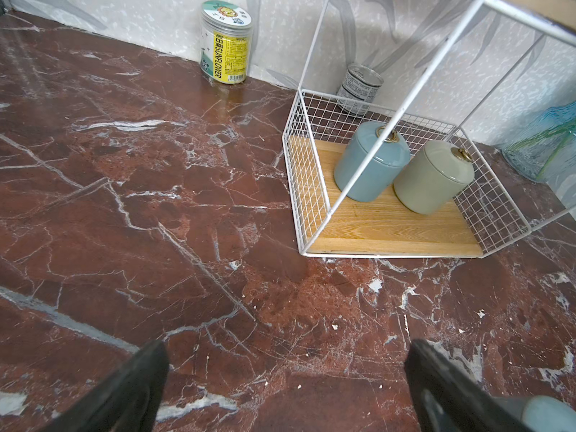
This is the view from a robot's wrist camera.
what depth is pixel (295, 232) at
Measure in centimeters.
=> 30.5 centimeters.
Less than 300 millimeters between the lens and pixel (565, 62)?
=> No.
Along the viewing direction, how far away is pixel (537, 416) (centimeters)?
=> 18.0 centimeters.
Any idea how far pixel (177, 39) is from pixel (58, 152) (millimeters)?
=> 284 millimeters.
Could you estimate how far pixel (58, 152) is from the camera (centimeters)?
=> 26.9 centimeters.
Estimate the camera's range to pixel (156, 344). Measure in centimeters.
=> 9.0 centimeters.
